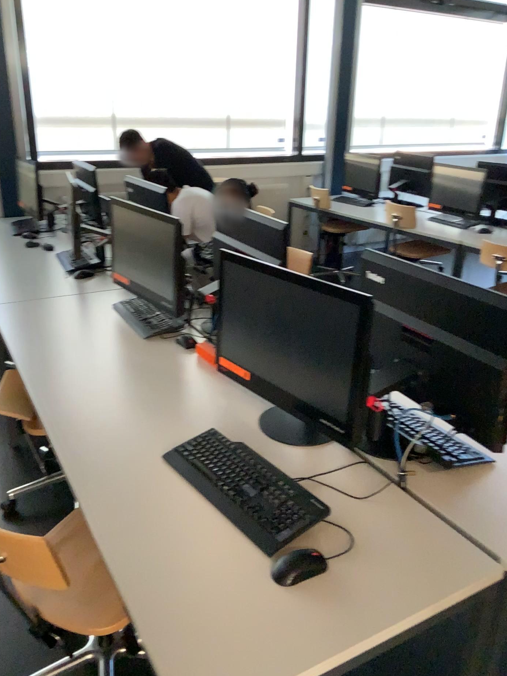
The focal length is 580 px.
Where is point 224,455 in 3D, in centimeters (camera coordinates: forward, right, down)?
(150, -7, 30)

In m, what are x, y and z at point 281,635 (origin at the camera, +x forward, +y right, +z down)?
(1.03, 0.05, 0.52)

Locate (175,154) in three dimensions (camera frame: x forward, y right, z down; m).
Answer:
(4.51, -0.61, -1.43)

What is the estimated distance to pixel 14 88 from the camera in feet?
14.3

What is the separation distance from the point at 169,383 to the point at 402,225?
3275 mm

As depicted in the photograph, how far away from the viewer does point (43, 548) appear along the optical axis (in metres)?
1.26

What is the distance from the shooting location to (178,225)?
2261 millimetres

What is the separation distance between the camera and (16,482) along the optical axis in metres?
2.64

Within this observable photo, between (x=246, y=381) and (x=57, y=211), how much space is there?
271 centimetres

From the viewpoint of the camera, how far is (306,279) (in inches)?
58.8

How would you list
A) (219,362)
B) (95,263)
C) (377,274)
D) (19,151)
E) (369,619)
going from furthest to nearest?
(19,151), (95,263), (219,362), (377,274), (369,619)

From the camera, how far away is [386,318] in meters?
1.58

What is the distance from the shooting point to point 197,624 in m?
1.04

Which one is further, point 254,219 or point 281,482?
point 254,219

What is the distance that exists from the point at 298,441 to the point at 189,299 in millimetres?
942

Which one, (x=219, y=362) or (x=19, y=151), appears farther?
(x=19, y=151)

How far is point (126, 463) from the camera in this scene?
1.50m

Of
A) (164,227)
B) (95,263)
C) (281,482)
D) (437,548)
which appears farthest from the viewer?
(95,263)

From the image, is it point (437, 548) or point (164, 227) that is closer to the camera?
point (437, 548)

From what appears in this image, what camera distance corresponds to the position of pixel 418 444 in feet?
5.11

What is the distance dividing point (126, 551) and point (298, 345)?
25.6 inches

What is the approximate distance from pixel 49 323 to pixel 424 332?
1563 mm

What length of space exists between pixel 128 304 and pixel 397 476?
157 centimetres
